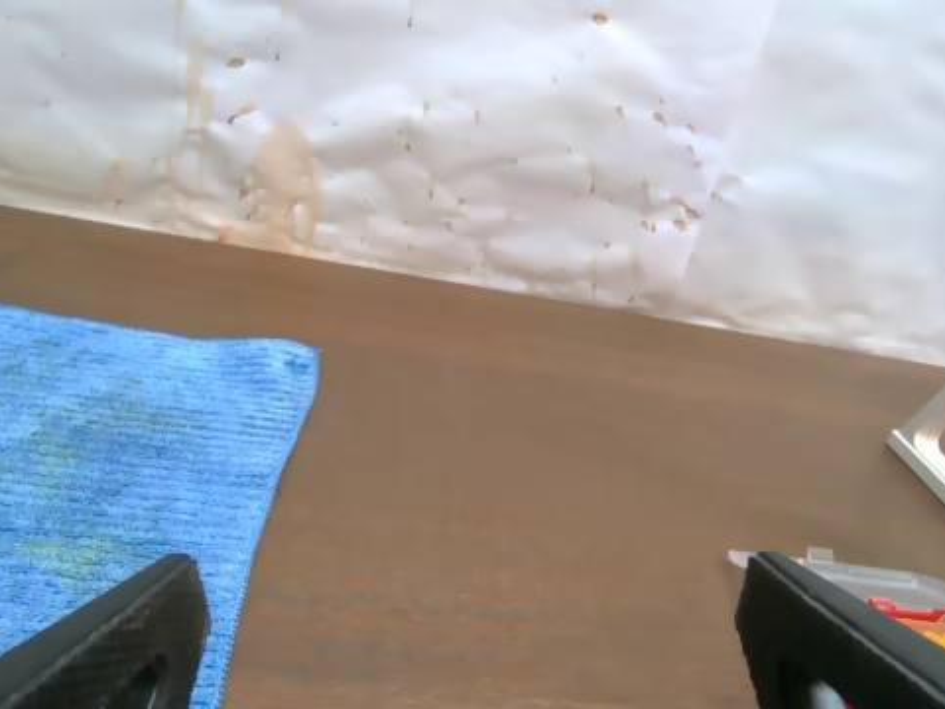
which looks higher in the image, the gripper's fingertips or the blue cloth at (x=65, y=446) the blue cloth at (x=65, y=446)
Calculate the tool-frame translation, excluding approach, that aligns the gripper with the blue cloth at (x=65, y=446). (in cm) left by 21.7 centimeters, down by 11.5 centimeters
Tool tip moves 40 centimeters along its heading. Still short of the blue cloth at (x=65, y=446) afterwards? no
